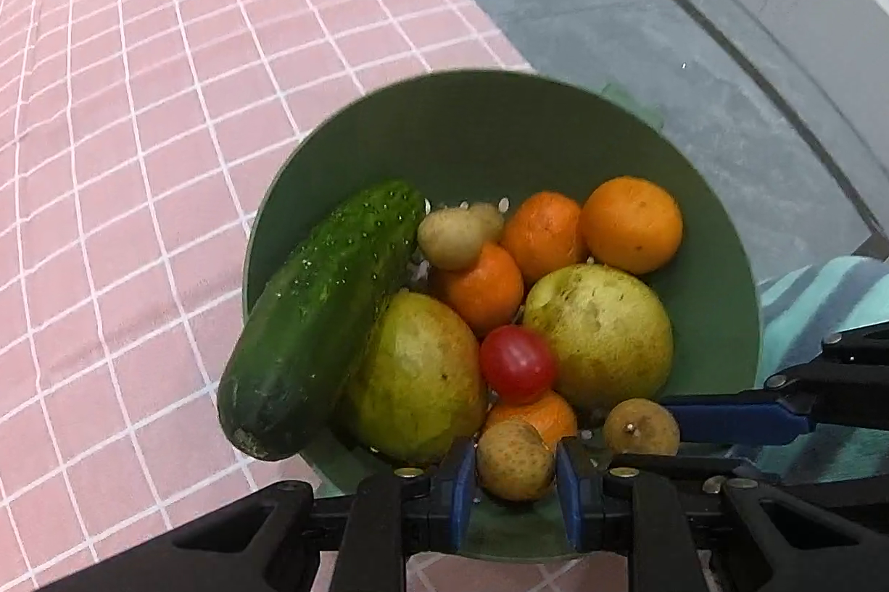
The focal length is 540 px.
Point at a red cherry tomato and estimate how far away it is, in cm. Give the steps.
Position in the image: (517, 363)
Edges: (499, 327), (535, 400)
Size in pixels = √((535 - 499)² + (400 - 327)²) = 81 px
Physical size ≈ 3.0 cm
Depth = focal length × physical size / size in pixels = 540 × 3.0 / 81 = 20.0 cm
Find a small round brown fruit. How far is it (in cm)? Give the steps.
Position in the image: (637, 425)
Edges: (604, 424), (679, 428)
Size in pixels = √((679 - 604)² + (428 - 424)²) = 75 px
Physical size ≈ 2.5 cm
Depth = focal length × physical size / size in pixels = 540 × 2.5 / 75 = 18.0 cm
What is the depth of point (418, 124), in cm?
22.1
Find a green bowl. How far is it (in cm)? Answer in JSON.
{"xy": [460, 134], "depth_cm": 23.5}
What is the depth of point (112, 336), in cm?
21.0
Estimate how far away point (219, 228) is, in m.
0.244
